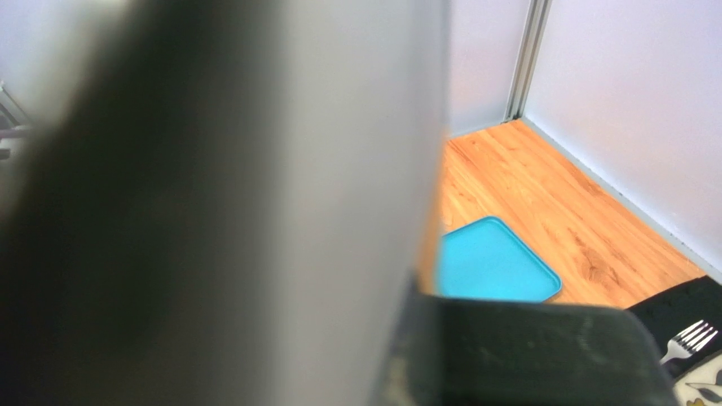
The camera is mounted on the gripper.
(1) the spot at pixel 445,38 vs the spot at pixel 664,83, which is further away
Solution: the spot at pixel 445,38
(2) the spot at pixel 559,139 vs the spot at pixel 669,295, which is further away
Solution: the spot at pixel 559,139
(3) the spot at pixel 580,140 vs the spot at pixel 699,267, which is further away
Solution: the spot at pixel 580,140
(4) Does the gap between the lens and the spot at pixel 487,187 exceed 0.4 m? Answer yes or no.
Solution: yes
(5) In three-dimensional space, how far apart are the spot at pixel 559,139 and the spot at pixel 445,38 in m?
Solution: 0.358 m
